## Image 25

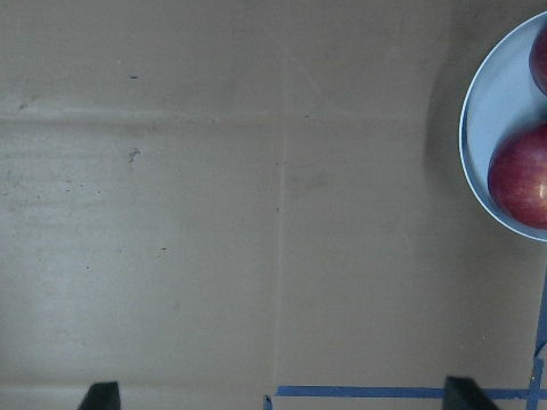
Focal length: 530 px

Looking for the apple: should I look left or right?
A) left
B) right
B) right
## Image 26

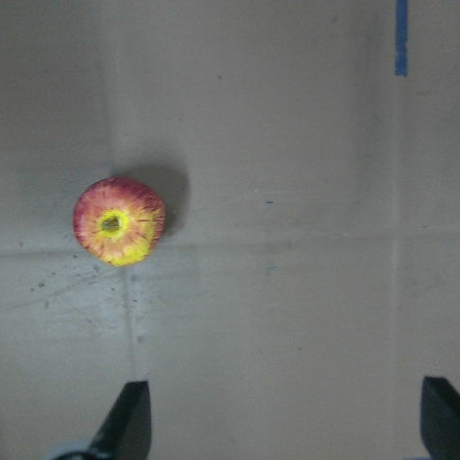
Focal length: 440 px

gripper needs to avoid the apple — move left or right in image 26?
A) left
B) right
B) right
